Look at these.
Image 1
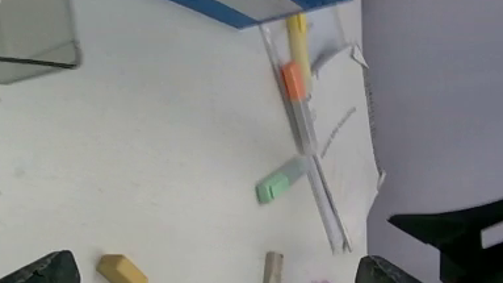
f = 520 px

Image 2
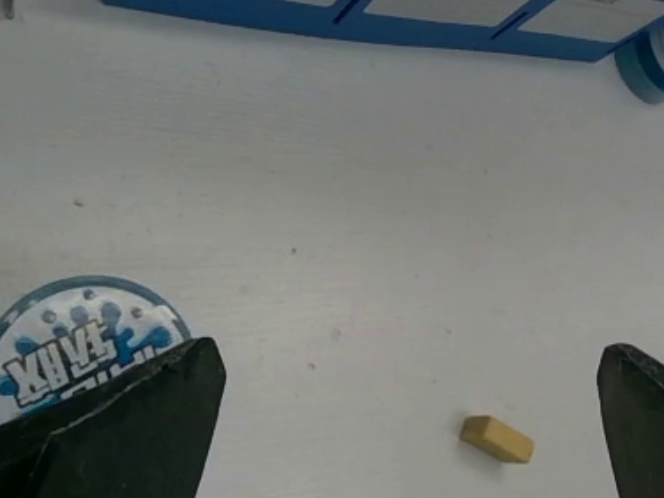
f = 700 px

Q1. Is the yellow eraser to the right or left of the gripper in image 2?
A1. right

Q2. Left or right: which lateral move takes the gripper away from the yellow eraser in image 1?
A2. right

